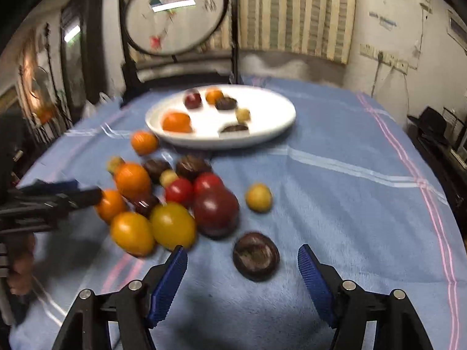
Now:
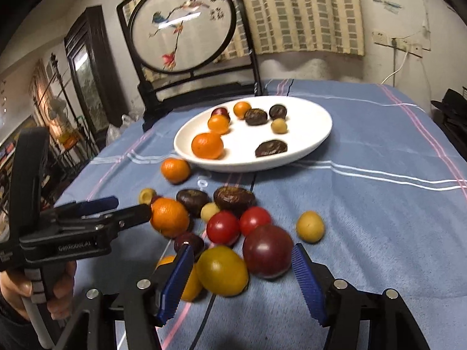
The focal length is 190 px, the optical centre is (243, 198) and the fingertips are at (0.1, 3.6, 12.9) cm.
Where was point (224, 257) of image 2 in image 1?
[175, 212]
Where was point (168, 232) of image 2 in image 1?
[129, 192]
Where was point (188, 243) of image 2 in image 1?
[145, 201]
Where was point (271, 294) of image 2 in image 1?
[216, 253]
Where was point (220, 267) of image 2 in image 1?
[170, 220]
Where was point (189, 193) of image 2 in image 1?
[153, 162]
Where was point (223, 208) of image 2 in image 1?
[181, 175]
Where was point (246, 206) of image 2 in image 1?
[202, 174]
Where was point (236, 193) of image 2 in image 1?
[195, 162]
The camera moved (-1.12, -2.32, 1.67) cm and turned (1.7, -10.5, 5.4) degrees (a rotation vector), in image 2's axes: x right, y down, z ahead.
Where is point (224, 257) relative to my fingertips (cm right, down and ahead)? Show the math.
In image 1: (175, 212)
Lens distortion: small
With the camera's turn undone = (175, 212) rotated by (-1.7, 10.5, -5.4) degrees = (214, 221)
Parallax in y = 221 - 257 = -36 px
Pixels from centre = 221 - 198 = 23 px
Depth = (focal length × move down - pixels from centre × move ahead) / parallax = (190 × (-2.32) - 23 × 1.67) / (-36) = (-440.8 - 38.41) / (-36) = -479.21 / (-36) = 13.3 cm
Right of the camera ≈ -1.3 cm
Down from the camera ≈ 4.3 cm
From the fingertips = (right, down, depth) - fingertips = (-1.3, 4.3, 13.3) - (0.1, 3.6, 12.9) = (-1.4, 0.7, 0.4) cm
If I closed now, would that point be between the fingertips? yes
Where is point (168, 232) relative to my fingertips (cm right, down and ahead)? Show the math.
In image 1: (129, 192)
Lens distortion: large, but it mostly cancels out here
With the camera's turn undone = (129, 192) rotated by (-1.7, 10.5, -5.4) degrees = (172, 206)
Parallax in y = 206 - 232 = -26 px
Pixels from centre = 206 - 198 = 8 px
Depth = (focal length × move down - pixels from centre × move ahead) / parallax = (190 × (-2.32) - 8 × 1.67) / (-26) = (-440.8 - 13.36) / (-26) = -454.16 / (-26) = 17.5 cm
Right of the camera ≈ -7.4 cm
Down from the camera ≈ 3.3 cm
From the fingertips = (right, down, depth) - fingertips = (-7.4, 3.3, 17.5) - (0.1, 3.6, 12.9) = (-7.5, -0.3, 4.6) cm
If I closed now, would that point be between the fingertips? no
